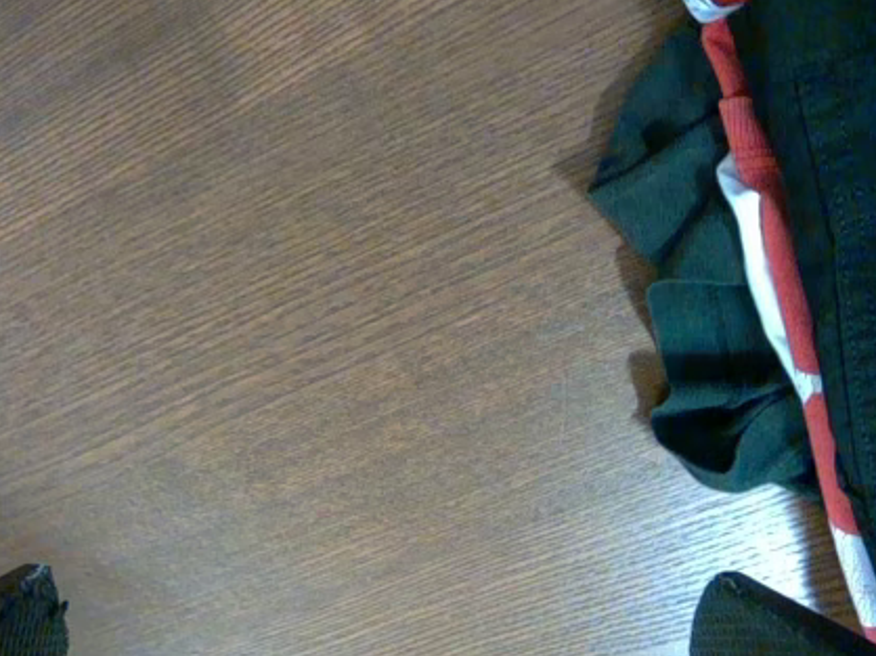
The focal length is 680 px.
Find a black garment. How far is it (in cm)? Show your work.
Pixel: (726, 420)
Opposite edges: (639, 81), (744, 489)
Span in the image = √((744 − 639)² + (489 − 81)²) = 421 px
Physical span ≈ 14.6 cm
Distance from the camera = focal length × physical span ÷ span in the image = 680 × 14.6 ÷ 421 = 23.6 cm
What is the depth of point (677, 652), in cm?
26.8
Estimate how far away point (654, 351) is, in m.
0.25
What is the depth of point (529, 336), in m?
0.26
